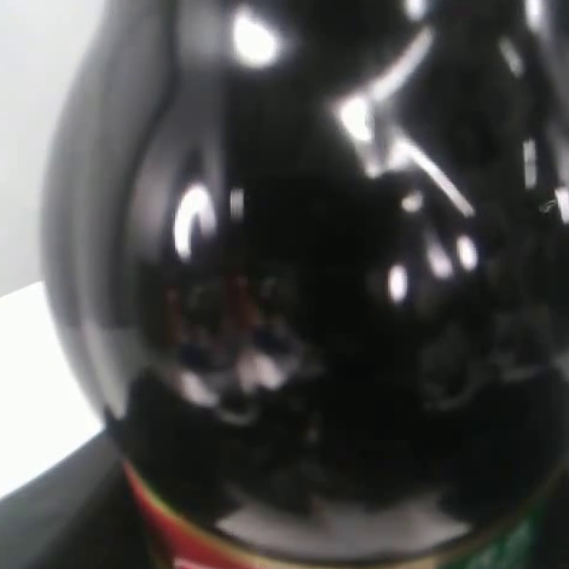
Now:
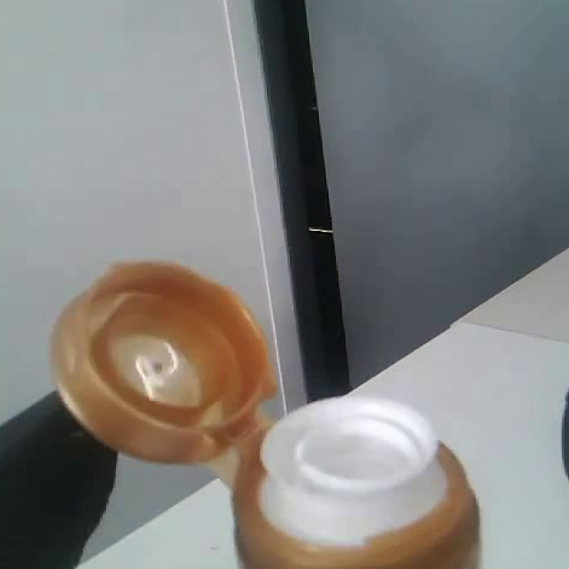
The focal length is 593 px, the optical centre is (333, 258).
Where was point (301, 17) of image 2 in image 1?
out of view
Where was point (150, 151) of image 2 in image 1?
out of view
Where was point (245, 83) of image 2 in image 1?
out of view
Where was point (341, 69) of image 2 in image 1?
out of view
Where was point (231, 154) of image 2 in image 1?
out of view
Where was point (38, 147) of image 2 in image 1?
out of view
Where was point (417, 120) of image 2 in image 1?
out of view
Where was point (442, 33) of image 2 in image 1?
out of view
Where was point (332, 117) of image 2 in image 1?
out of view
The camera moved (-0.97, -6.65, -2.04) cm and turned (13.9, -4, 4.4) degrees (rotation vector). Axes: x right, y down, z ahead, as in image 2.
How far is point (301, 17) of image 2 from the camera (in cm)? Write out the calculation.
In image 1: out of view, so can't triangulate
Depth by eye ≈ 103.8 cm
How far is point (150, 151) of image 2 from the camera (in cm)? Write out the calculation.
In image 1: out of view, so can't triangulate
Depth by eye ≈ 89.8 cm
